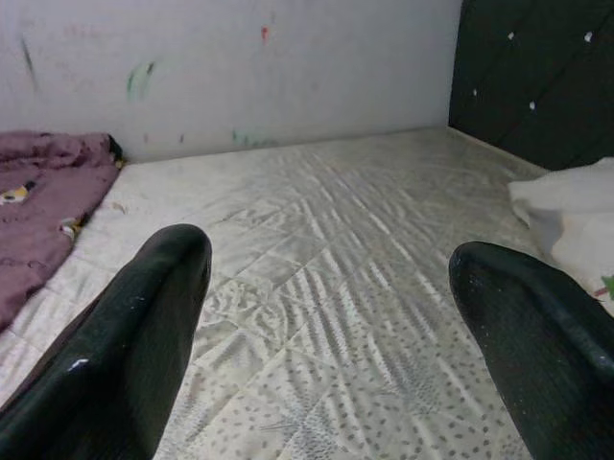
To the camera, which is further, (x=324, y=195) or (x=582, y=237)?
(x=324, y=195)

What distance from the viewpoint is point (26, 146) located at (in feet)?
3.889

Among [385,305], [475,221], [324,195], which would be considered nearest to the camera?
[385,305]

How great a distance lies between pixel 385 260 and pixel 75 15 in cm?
113.8

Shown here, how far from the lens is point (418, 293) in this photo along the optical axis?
26.20 inches

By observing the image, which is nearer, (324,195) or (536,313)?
(536,313)

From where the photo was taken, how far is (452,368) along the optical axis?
52.5cm

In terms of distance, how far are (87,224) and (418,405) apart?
861 mm

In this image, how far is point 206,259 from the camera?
0.332ft

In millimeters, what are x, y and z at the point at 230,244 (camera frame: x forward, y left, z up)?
(836, 169, -33)

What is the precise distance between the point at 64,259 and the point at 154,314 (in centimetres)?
90.3

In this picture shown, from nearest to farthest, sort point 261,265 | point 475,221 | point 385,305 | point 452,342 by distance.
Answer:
point 452,342 → point 385,305 → point 261,265 → point 475,221

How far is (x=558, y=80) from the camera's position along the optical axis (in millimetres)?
1009

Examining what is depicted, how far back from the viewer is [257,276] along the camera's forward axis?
28.80 inches

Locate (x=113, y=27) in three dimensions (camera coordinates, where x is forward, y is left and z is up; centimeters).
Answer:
(116.4, 58.9, 61.0)

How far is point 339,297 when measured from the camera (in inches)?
26.22

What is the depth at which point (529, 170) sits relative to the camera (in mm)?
1105

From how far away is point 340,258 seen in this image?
30.33 inches

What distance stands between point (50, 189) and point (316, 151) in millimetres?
802

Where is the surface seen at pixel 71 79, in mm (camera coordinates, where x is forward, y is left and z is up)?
(1200, 738, 468)

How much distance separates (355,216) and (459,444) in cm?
56.1

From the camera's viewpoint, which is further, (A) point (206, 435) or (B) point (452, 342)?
(B) point (452, 342)

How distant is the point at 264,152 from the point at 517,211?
823 millimetres
